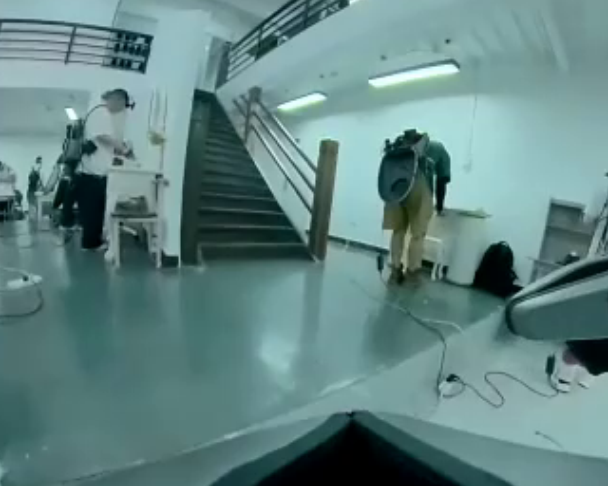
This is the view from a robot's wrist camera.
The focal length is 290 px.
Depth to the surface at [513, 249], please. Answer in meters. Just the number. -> 2.5
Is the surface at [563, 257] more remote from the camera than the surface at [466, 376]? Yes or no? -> Yes
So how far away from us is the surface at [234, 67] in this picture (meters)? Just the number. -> 5.5
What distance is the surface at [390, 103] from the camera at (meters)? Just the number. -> 3.9
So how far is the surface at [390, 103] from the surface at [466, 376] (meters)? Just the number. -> 3.8
